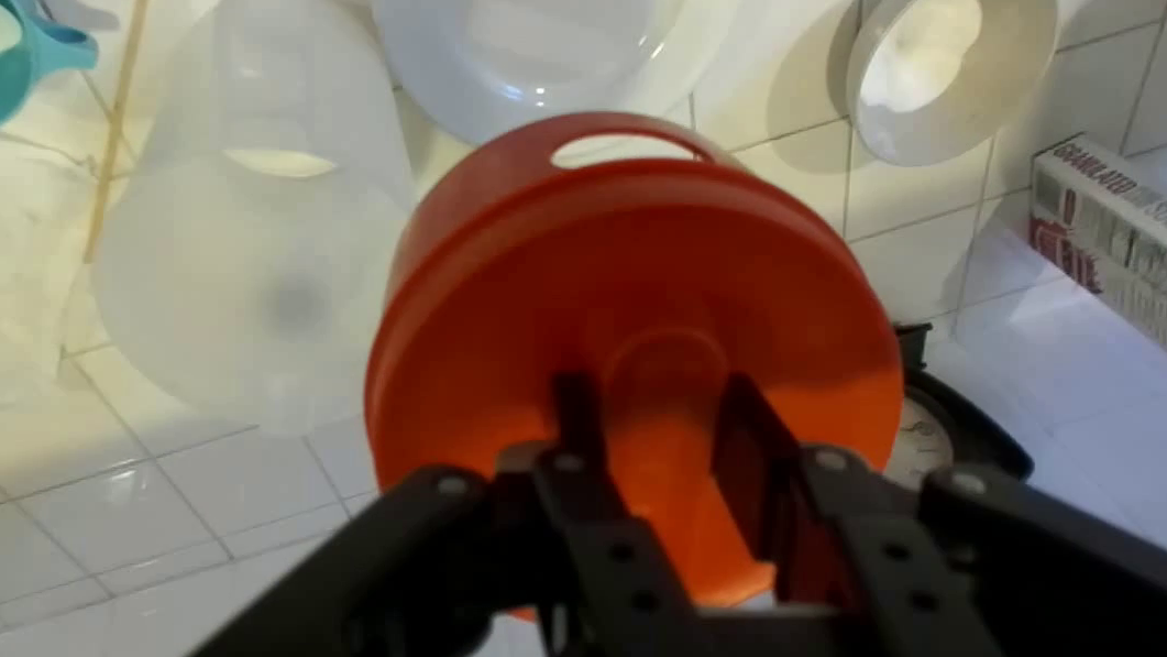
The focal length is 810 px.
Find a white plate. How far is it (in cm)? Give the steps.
Pixel: (539, 28)
Opposite edges: (383, 41), (720, 41)
Size in the image = 720 - 383 = 337 px
Physical size ≈ 19.9 cm
Depth = focal length * physical size / size in the image = 810 * 19.9 / 337 = 47.8 cm
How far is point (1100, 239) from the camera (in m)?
0.572
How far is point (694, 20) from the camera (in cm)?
47.3
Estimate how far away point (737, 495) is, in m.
0.154
